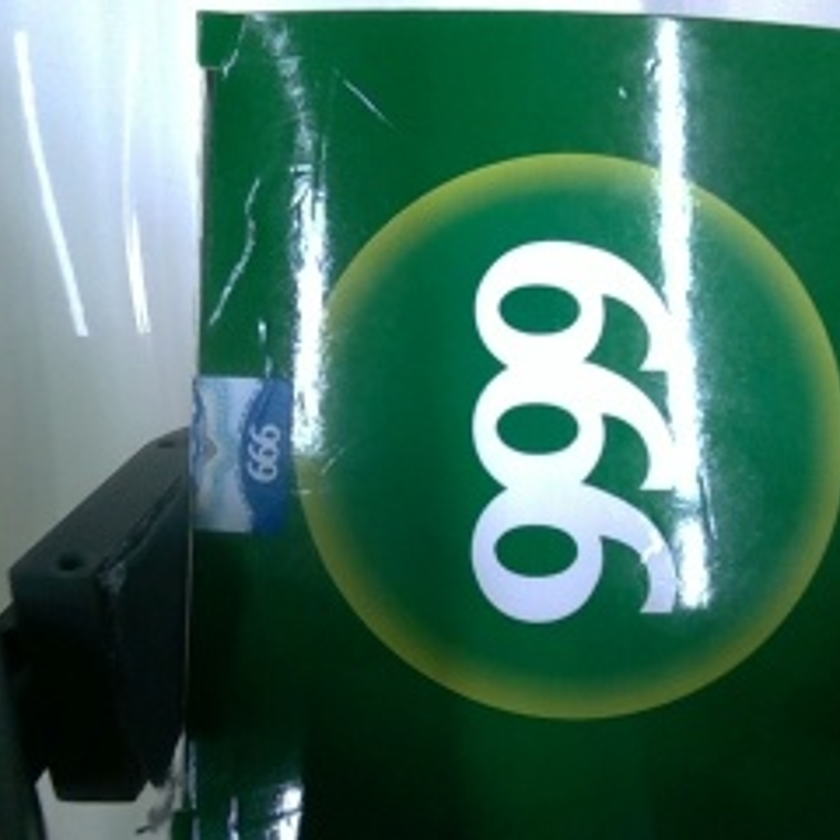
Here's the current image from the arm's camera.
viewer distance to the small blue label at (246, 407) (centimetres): 8
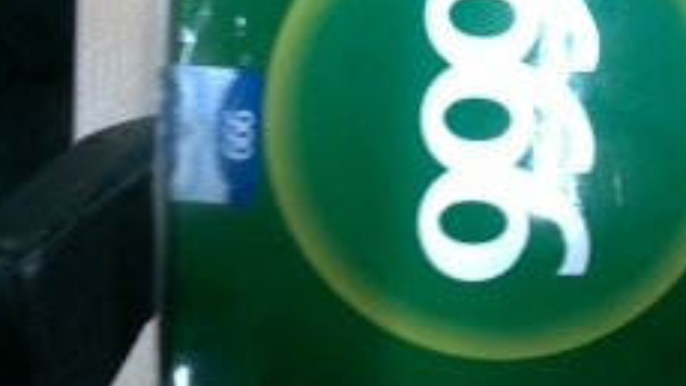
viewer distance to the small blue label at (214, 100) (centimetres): 7
